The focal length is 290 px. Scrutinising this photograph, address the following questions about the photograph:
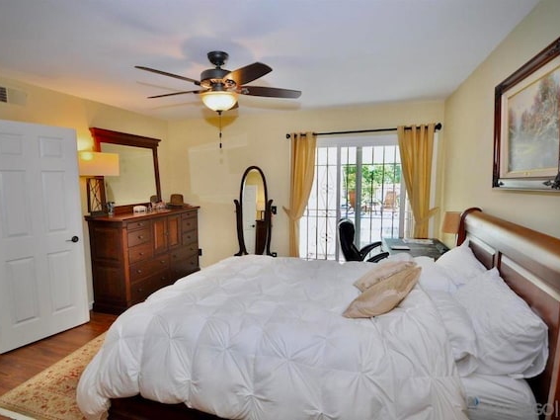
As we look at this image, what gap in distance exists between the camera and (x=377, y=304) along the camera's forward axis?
171 centimetres

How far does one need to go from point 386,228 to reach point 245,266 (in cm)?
240

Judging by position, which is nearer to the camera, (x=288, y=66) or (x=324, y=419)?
(x=324, y=419)

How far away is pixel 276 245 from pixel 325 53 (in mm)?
2936

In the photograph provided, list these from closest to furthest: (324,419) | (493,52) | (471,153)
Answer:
1. (324,419)
2. (493,52)
3. (471,153)

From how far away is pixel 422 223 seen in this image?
12.8 feet

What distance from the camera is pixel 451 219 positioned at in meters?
2.91

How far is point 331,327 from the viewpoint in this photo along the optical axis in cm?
161

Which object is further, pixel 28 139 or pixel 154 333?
pixel 28 139

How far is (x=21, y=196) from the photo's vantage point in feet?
9.04

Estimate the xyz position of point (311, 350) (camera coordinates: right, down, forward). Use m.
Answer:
(0.16, 0.73, 1.49)

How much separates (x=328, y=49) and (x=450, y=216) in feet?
6.57

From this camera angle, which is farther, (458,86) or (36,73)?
(458,86)

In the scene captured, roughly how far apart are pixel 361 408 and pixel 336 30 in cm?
231

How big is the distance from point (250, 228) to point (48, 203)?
2.57m

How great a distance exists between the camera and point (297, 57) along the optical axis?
2.49 metres

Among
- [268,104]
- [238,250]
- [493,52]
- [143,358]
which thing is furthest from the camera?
[238,250]

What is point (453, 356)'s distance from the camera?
1429 mm

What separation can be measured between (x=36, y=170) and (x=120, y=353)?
226 cm

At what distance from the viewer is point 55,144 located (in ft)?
9.80

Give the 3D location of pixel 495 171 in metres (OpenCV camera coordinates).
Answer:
(1.66, -0.30, 2.22)

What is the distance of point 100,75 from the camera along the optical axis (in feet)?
9.23

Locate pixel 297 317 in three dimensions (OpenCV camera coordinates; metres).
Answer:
(0.11, 0.65, 1.74)
